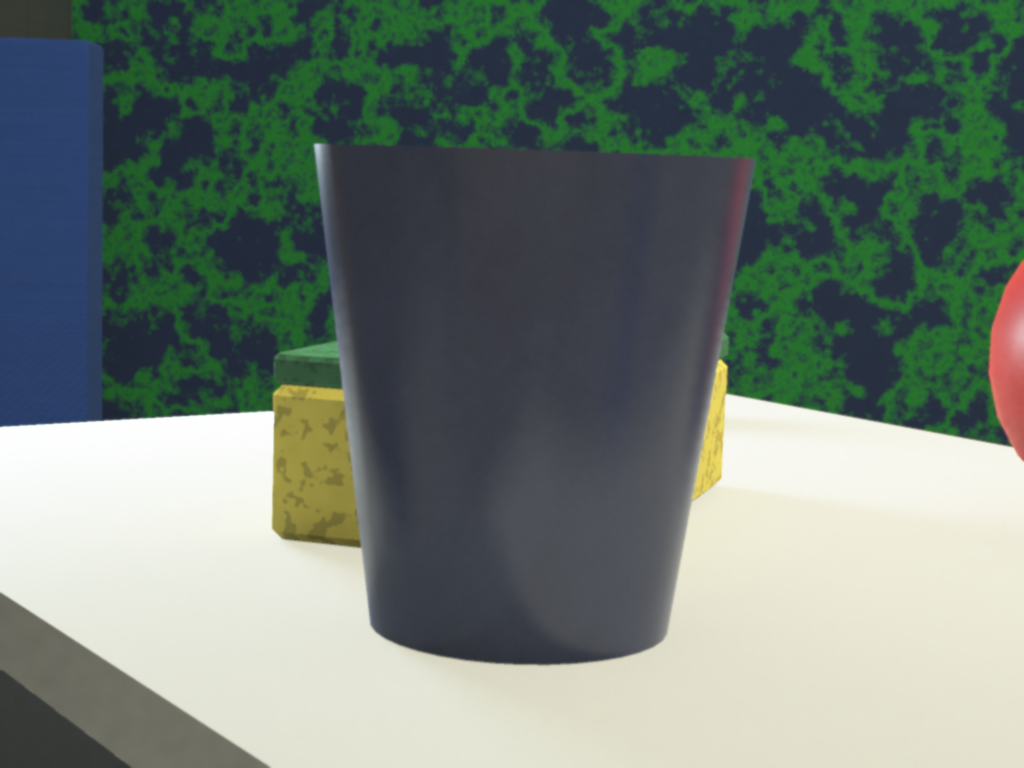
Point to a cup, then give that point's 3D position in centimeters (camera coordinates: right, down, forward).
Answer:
(527, 385), at (0.2, 0.0, 25.1)

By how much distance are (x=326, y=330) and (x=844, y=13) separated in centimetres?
143.4

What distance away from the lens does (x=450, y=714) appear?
9.36 inches

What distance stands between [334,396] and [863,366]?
3716 millimetres

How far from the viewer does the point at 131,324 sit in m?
4.41

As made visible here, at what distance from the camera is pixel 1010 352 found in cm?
37.2

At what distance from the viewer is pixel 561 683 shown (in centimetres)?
25.4

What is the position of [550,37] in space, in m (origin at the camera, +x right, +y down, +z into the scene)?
(0.089, -0.804, 4.057)

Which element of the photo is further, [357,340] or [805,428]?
[805,428]

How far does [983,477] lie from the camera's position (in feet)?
1.45

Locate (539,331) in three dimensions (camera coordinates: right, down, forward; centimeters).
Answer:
(0.4, -0.7, 24.9)

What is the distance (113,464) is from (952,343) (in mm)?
3646

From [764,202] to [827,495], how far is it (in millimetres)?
3624

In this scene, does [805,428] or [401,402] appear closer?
[401,402]

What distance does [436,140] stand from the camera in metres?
4.16

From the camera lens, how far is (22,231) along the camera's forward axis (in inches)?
98.84

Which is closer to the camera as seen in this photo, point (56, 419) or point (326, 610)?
point (326, 610)

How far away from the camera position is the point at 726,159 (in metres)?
0.26
